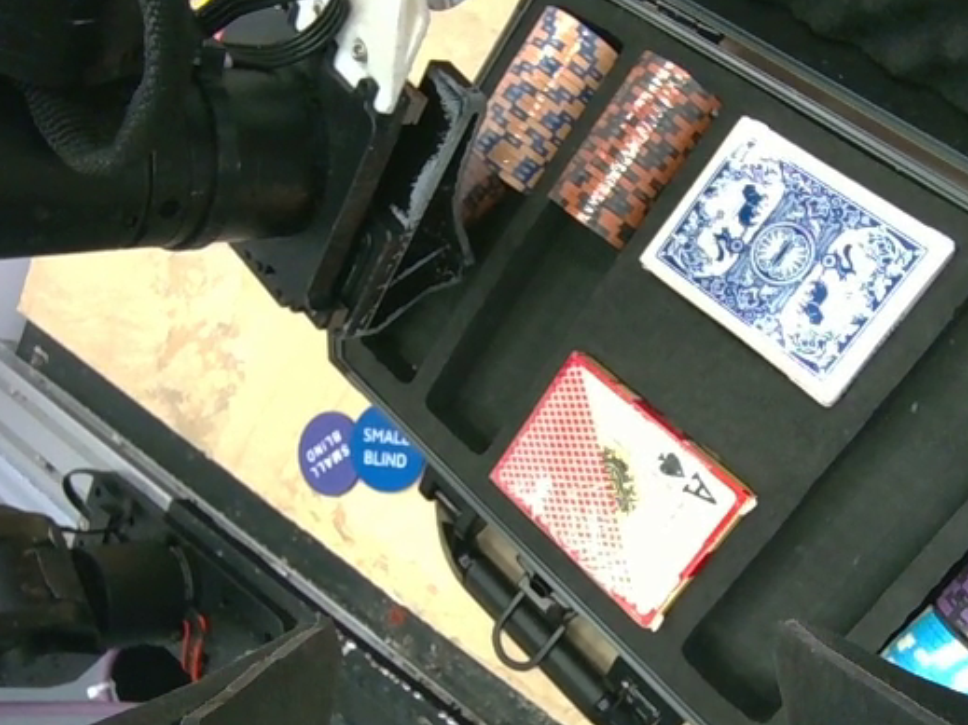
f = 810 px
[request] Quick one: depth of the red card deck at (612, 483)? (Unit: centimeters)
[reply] Estimated at 31.3 centimeters.
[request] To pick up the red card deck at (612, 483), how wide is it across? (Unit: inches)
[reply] 3.5 inches
